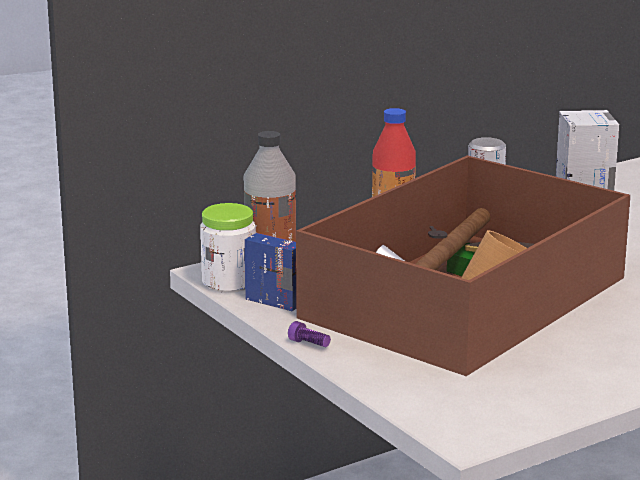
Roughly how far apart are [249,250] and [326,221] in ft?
0.363

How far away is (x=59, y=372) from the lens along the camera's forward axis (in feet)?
10.519

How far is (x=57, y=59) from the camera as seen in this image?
2269 mm

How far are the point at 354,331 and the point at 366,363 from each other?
72 mm

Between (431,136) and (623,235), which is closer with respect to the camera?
(623,235)

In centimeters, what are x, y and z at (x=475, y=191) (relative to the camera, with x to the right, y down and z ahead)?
(22.2, -6.9, 219.0)

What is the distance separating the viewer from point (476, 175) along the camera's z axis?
7.156 ft

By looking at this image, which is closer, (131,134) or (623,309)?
(623,309)

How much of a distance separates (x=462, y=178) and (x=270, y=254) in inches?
14.11

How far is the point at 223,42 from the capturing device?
2418mm

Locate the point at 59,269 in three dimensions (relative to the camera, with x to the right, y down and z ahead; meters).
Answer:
(-0.631, 0.071, 3.722)

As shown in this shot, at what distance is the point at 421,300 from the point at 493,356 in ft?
0.380

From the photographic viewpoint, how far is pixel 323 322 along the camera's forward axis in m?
1.929

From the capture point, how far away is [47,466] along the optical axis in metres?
2.846

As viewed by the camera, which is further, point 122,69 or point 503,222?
point 122,69

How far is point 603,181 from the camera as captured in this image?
210.4cm

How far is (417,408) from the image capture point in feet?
5.682
